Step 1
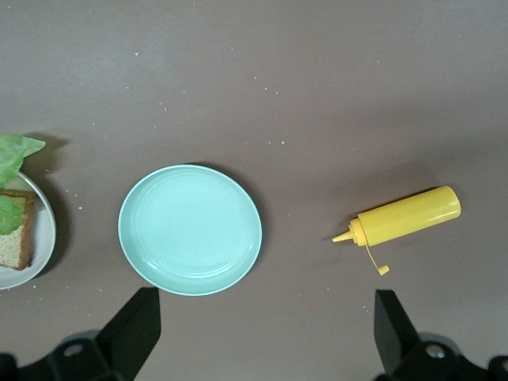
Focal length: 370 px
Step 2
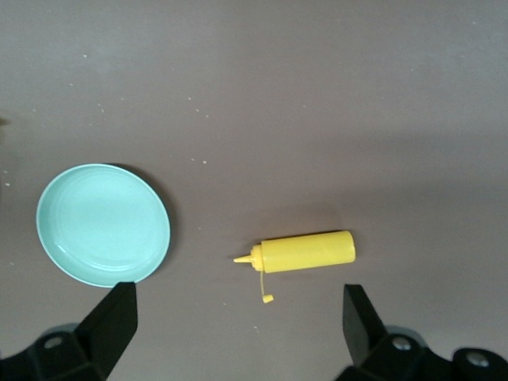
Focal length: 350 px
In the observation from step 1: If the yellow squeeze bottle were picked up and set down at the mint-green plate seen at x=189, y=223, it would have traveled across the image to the left.
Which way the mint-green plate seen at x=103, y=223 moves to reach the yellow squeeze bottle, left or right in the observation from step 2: right.
